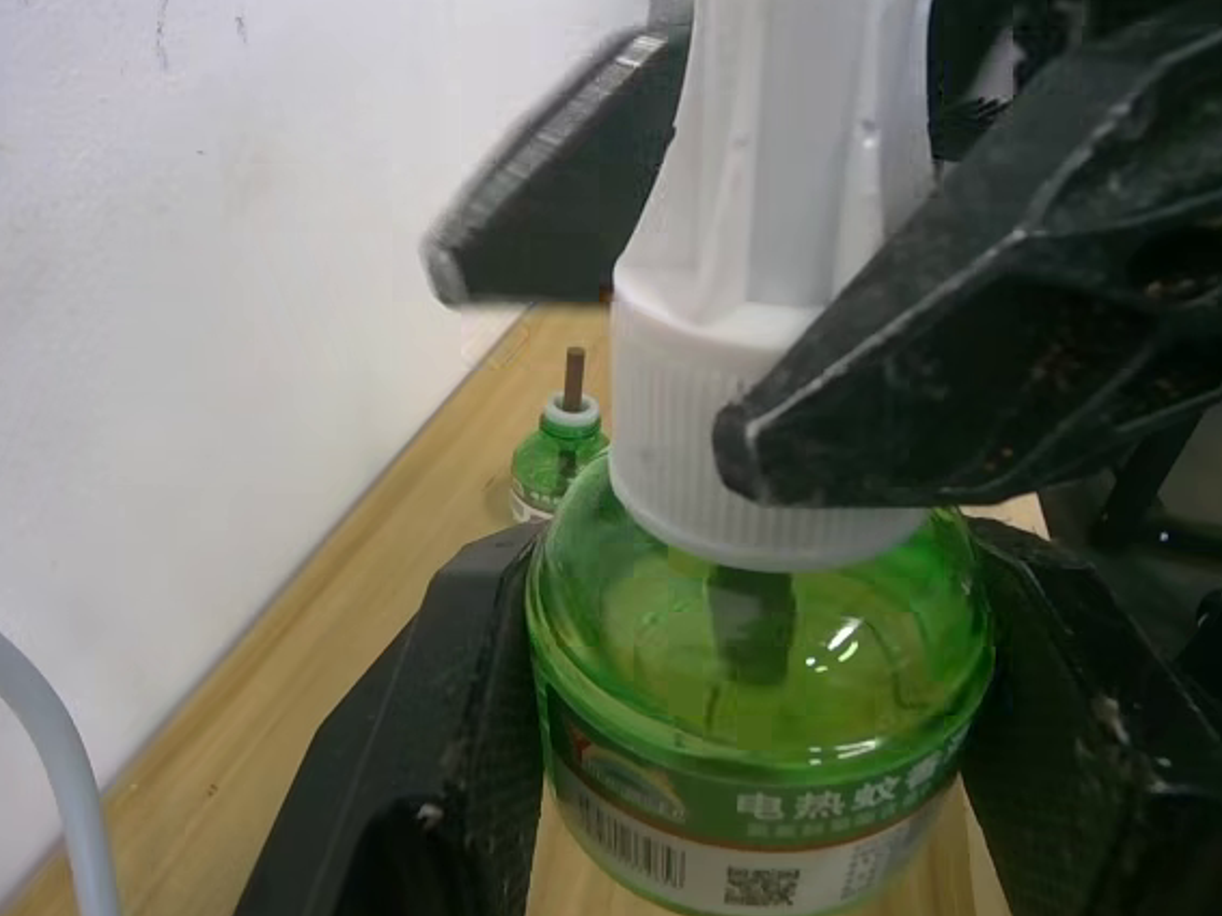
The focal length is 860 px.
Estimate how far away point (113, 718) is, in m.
0.25
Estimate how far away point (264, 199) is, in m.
0.25
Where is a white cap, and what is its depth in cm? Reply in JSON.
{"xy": [800, 151], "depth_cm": 5.6}
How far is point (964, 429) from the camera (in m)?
0.06
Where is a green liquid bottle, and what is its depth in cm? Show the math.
Pixel: (757, 731)
Endpoints: (538, 669), (961, 737)
Size in pixels = sqrt((961 - 538)^2 + (737 - 669)^2) = 428 px
True size: about 3.5 cm
Distance = focal length * true size / size in pixels = 860 * 3.5 / 428 = 7.0 cm
